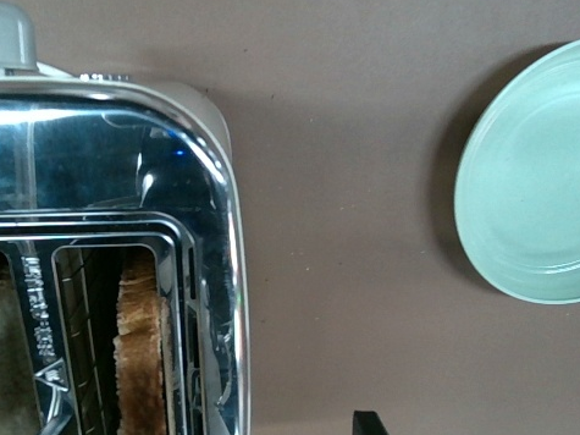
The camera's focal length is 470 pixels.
Should an alarm that triggers when the toaster is left of the gripper in the camera view stay silent? -> no
Sideways bump of the toaster with the gripper: trailing edge is left or right, camera view? -> right
If this photo were flipped left-to-right, on which side would the mint-green plate at (546, 170) appear, right or left? -> left
